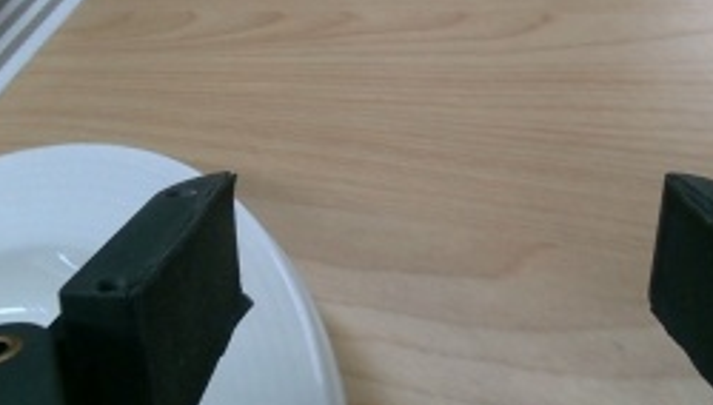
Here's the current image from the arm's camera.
**Question:** is the spot at pixel x=149, y=258 behind the spot at pixel x=375, y=221 depth-wise
Return JSON.
**Answer:** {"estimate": false}

**Question:** I'm checking: the spot at pixel x=258, y=166 further than 10 cm from the camera? Return JSON.
**Answer:** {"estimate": true}

**Question:** What is the distance between the camera and the spot at pixel x=440, y=309? [centimeters] Return JSON.
**Answer:** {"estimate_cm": 17.2}

**Question:** What is the distance between the camera and the spot at pixel x=586, y=389? [centimeters] Return JSON.
**Answer:** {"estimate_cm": 14.9}

